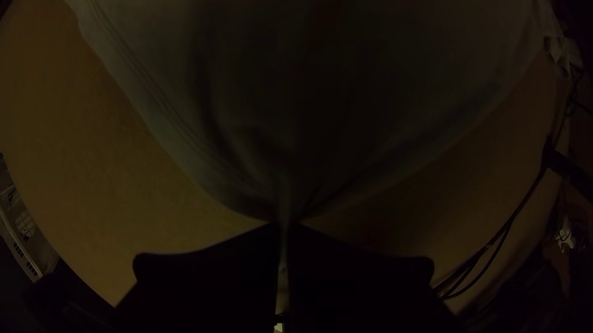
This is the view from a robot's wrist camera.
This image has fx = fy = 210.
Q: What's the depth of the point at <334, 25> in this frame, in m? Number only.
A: 0.069
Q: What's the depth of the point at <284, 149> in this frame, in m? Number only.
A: 0.090
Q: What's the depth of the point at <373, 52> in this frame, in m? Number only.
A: 0.074
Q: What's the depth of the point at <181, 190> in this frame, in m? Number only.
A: 0.105
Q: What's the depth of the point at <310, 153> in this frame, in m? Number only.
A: 0.091
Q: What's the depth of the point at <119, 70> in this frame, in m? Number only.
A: 0.073
